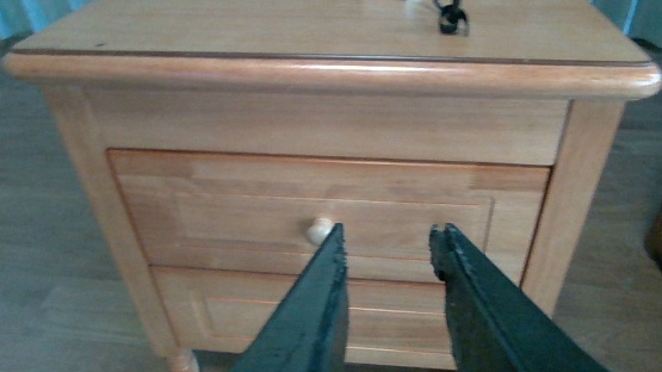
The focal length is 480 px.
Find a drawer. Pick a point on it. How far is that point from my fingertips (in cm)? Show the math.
Where the fingertips would meet: at (381, 235), depth ≈ 10.0 cm
Drawer: at (206, 211), depth ≈ 44.0 cm
Forward = object depth - fingertip depth = 44.0 - 10.0 = 34.0 cm
Right of the fingertips ≈ -13.5 cm
Down from the fingertips ≈ 5.5 cm
Total distance = √(forward² + right² + down²) = √(34.0² + (-13.5)² + 5.5²) = 37.0 cm
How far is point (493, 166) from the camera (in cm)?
38.2
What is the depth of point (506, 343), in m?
0.07
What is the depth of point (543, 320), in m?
0.07
